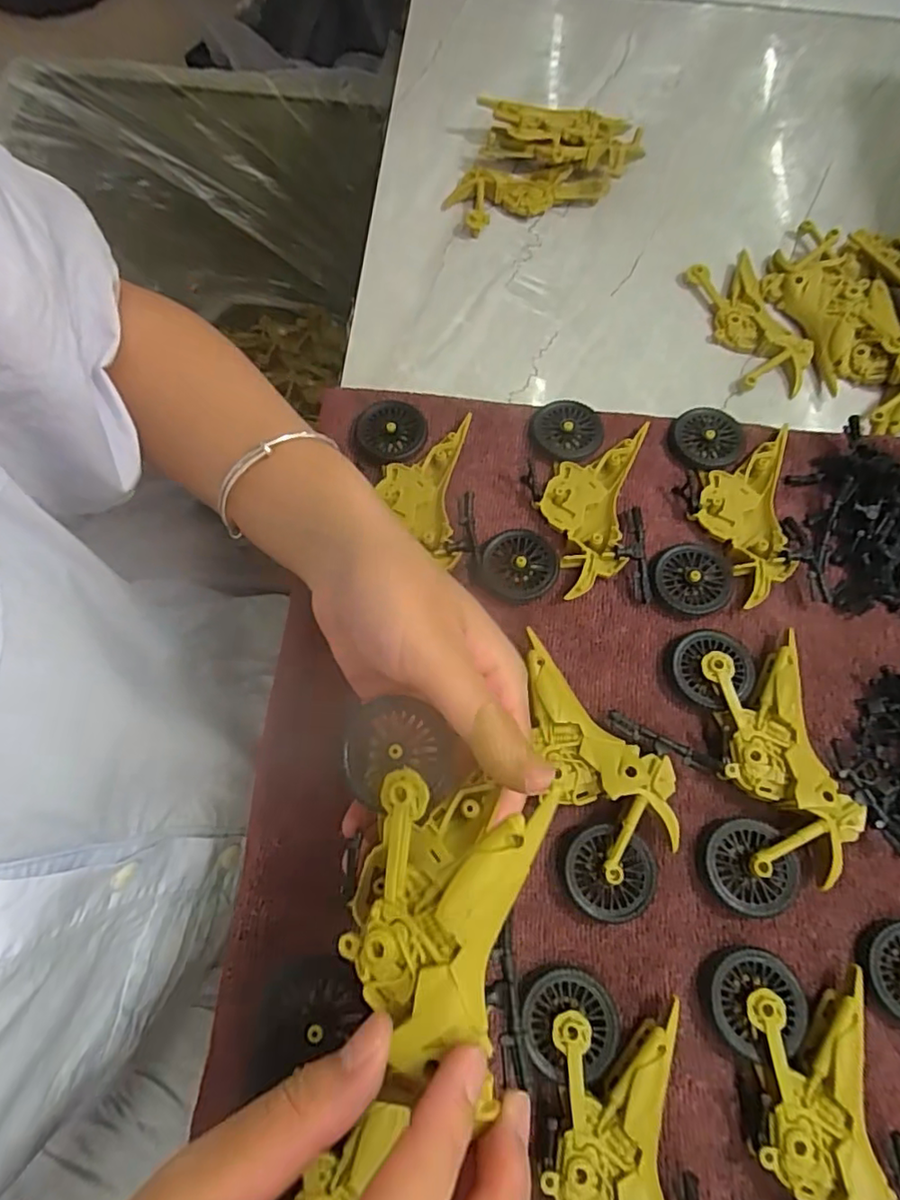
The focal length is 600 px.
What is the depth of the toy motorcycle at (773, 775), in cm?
25.7
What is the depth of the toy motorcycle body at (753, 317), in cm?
35.2
